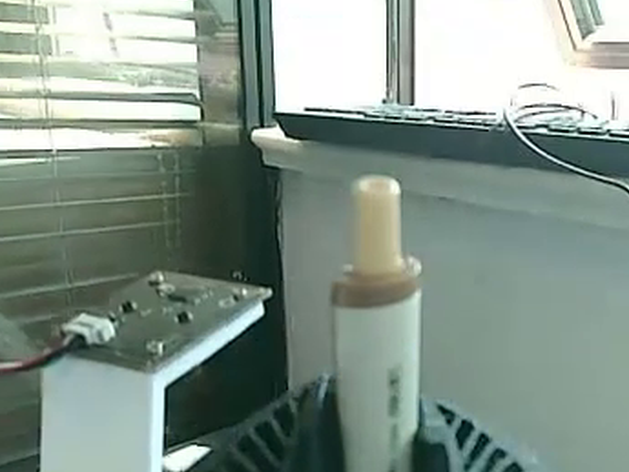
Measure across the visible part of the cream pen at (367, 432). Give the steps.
Physical size: about 1.1 cm
Endpoints: (341, 432), (414, 432)
Apparent size = 414 - 341 = 73 px
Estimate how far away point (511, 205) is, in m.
0.529
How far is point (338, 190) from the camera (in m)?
0.699
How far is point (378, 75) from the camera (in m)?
0.852
